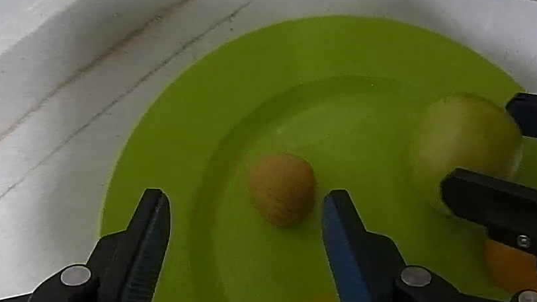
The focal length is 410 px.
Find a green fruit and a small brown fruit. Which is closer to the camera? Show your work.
Green fruit: pixel (468, 132), depth ≈ 13.1 cm
Small brown fruit: pixel (281, 180), depth ≈ 15.3 cm
Compare the depths: 13.1 < 15.3
Closer to the camera: green fruit
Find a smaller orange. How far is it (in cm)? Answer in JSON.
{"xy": [512, 269], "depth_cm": 11.9}
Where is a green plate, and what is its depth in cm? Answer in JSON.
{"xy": [332, 90], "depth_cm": 19.1}
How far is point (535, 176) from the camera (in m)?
0.156
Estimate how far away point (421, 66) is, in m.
0.193
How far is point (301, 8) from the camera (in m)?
0.238
